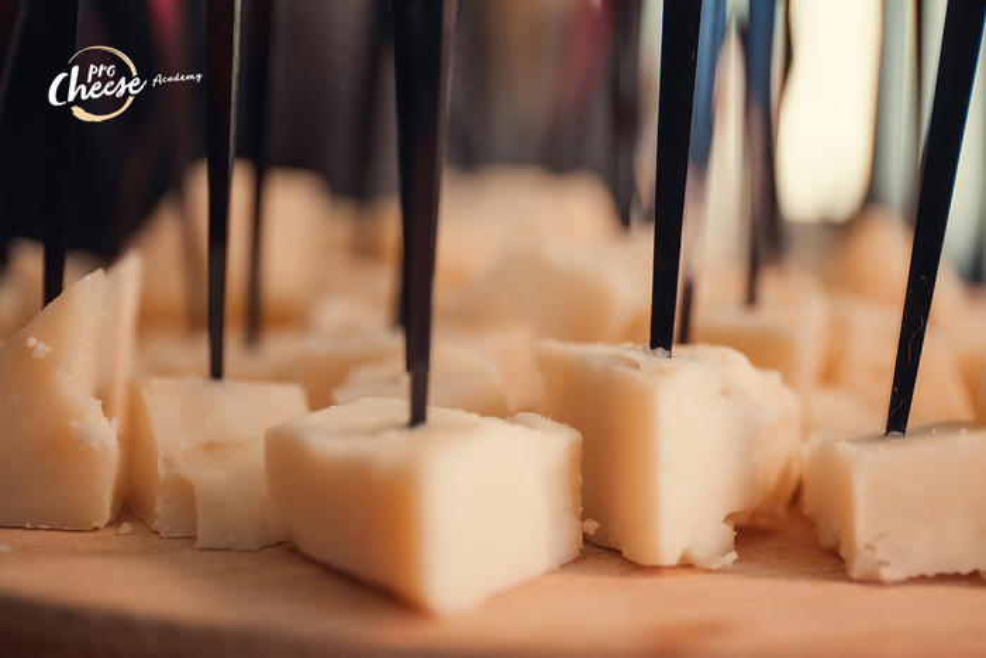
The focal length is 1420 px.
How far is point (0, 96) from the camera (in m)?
0.15
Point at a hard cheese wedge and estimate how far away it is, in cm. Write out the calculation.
Location: (427, 499)
Edges: (269, 479), (579, 513)
Apparent span = √((579 - 269)² + (513 - 479)²) = 312 px
Real span ≈ 2.8 cm
Distance = focal length · real span / apparent span = 1420 · 2.8 / 312 = 12.7 cm
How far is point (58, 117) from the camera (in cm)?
14.6
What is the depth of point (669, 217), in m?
0.14
